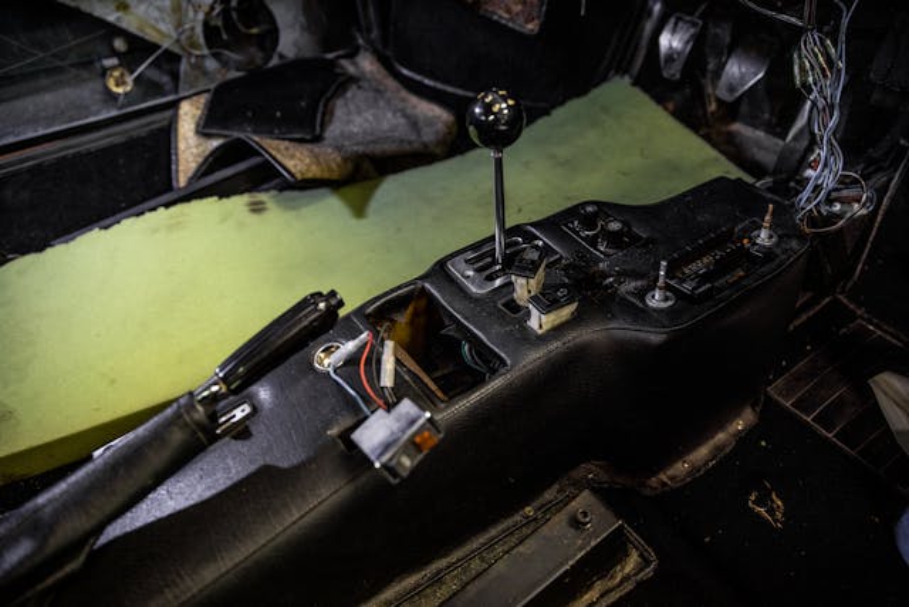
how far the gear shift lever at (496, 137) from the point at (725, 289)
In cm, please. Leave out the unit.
28.8
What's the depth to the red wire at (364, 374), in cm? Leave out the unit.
64.9
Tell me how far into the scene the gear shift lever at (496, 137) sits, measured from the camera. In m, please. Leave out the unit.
0.653
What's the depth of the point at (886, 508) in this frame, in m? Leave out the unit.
0.888
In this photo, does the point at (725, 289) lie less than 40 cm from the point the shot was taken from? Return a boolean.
False
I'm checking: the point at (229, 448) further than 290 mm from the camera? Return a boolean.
True
